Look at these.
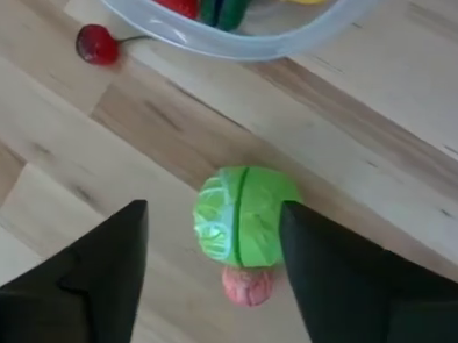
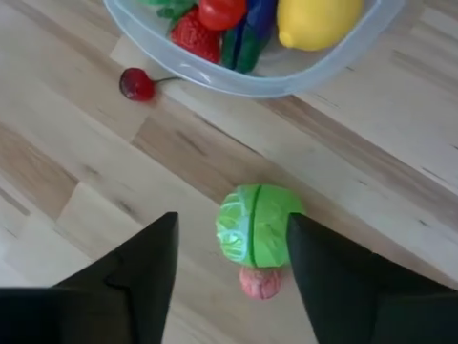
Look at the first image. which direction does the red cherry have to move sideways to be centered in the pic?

right

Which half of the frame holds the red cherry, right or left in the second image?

left

